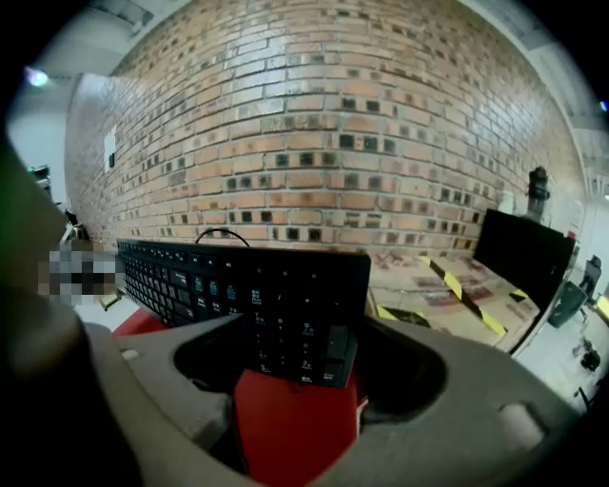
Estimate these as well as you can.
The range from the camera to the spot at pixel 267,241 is 52 cm.
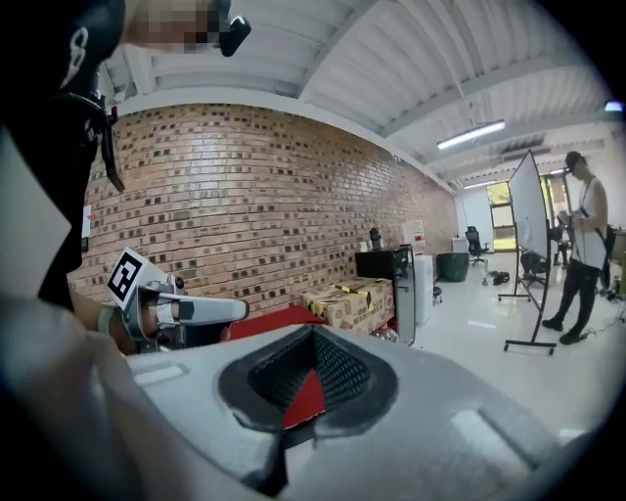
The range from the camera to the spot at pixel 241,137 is 88 cm.
